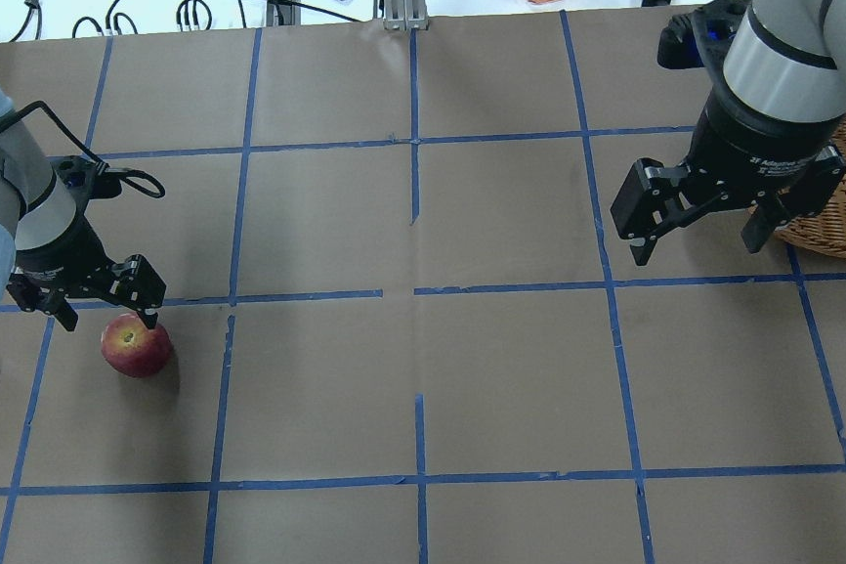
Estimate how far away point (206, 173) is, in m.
0.984
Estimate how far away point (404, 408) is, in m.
0.825
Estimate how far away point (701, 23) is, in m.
0.441
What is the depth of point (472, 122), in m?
0.990
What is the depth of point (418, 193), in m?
0.947
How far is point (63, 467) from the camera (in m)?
0.814
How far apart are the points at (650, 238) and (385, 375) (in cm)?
40.9
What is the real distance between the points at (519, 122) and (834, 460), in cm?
58.5
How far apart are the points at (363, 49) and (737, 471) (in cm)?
78.4
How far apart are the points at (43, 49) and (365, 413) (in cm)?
81.3
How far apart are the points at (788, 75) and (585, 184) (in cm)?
58.1
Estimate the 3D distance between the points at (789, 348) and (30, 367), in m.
0.947
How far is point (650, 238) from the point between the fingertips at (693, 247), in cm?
6.1
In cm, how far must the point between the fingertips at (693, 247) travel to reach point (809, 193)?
9.1
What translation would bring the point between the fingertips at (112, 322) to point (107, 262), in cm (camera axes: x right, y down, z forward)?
3.1, -6.2, -8.4
